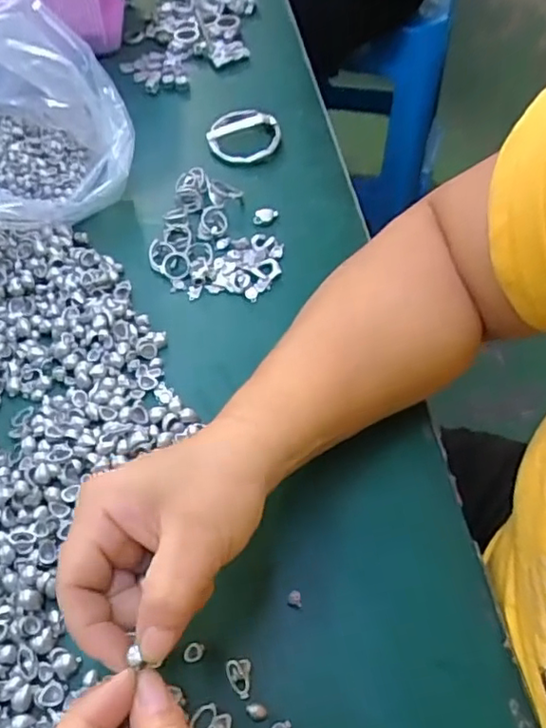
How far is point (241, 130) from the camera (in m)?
0.496
